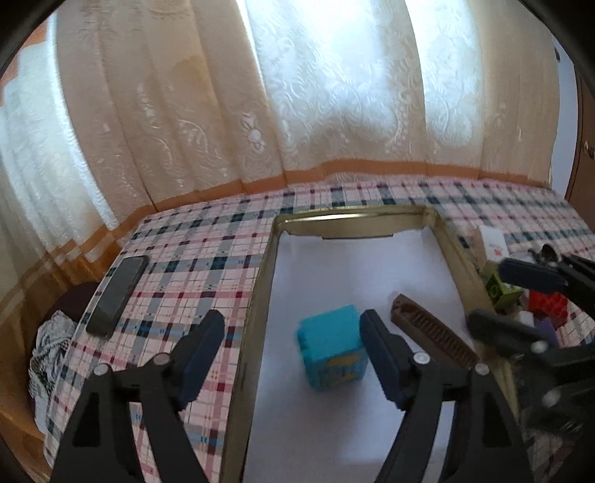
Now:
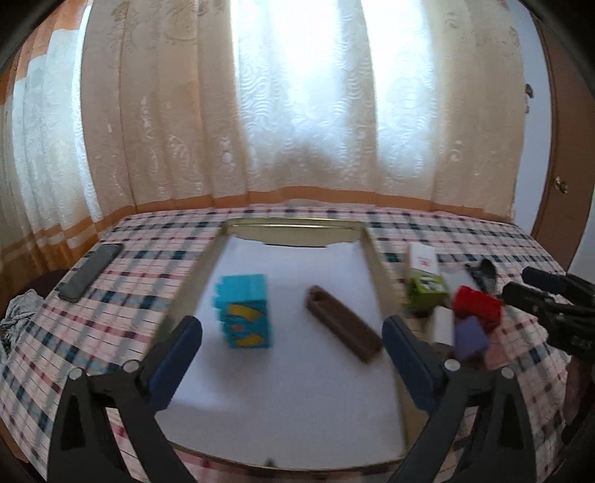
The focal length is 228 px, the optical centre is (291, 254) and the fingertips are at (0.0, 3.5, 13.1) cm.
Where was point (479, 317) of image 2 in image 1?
[551, 316]
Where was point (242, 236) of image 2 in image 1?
[294, 232]
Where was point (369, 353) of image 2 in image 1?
[465, 373]
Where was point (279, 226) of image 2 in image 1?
[337, 217]
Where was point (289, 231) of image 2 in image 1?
[350, 222]
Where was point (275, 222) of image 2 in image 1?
[331, 213]
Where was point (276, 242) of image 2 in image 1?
[335, 236]
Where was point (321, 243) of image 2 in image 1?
[387, 232]
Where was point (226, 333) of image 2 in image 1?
[310, 375]
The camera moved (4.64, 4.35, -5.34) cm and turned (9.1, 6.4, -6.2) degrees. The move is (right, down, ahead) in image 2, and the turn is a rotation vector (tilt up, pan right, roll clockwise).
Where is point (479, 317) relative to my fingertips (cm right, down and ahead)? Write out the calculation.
Same point in image 1: (551, 316)
Lens distortion: too large to triangulate
Depth by eye ≈ 17.1 cm
Right of the camera ≈ 19.9 cm
Down from the camera ≈ 6.7 cm
From the fingertips = (right, down, depth) - fingertips = (19.9, 6.7, 17.1) - (0.0, 3.5, 13.1) = (19.9, 3.2, 4.0) cm
Between the fingers? no
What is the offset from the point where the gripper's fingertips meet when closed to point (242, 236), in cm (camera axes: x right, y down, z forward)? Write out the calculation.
Same point in image 1: (294, 232)
Lens distortion: small
With the camera's turn undone = (294, 232) rotated by (-9.1, -6.4, 6.2) degrees = (269, 267)
Shift in y = 267 - 236 = 31 px
Pixels from centre = 267 - 254 = 13 px
Depth = (focal length * move down - pixels from centre * move ahead) / shift = (228 * 4.35 - 13 * (-5.34)) / 31 = (991.8 - (-69.42)) / 31 = 1061.22 / 31 = 34.2 cm
Right of the camera = (x - centre x) * depth / focal length = (242 - 291) * 34.2 / 228 = -7.4 cm
Down from the camera = (y - centre y) * depth / focal length = (236 - 254) * 34.2 / 228 = -2.7 cm
From the fingertips = (right, down, depth) - fingertips = (-7.4, -2.7, 34.2) - (0.0, 3.5, 13.1) = (-7.4, -6.2, 21.1) cm
Between the fingers? no
